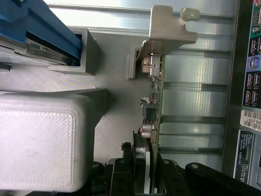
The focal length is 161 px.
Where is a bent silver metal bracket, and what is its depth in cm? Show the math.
Location: (169, 26)
Endpoints: (148, 32), (197, 37)
Size in pixels = sqrt((197 - 148)**2 + (37 - 32)**2) = 49 px
True size ~ 2.2 cm
Depth = focal length * true size / size in pixels = 161 * 2.2 / 49 = 7.2 cm
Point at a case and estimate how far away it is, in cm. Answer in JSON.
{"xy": [251, 94], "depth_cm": 16.6}
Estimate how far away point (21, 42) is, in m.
0.07
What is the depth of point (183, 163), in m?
0.20
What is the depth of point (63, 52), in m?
0.11
